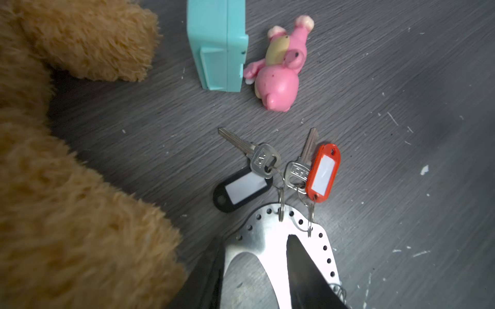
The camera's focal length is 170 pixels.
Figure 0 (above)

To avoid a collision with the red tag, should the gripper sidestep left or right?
left
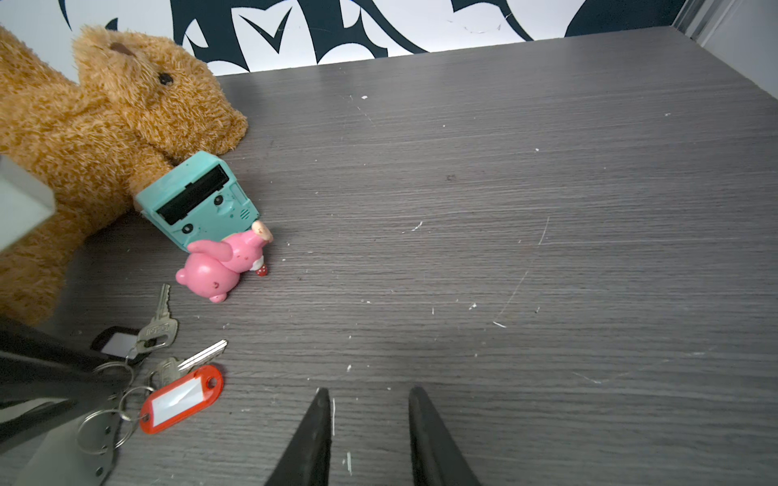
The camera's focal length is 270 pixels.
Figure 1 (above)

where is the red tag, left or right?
left
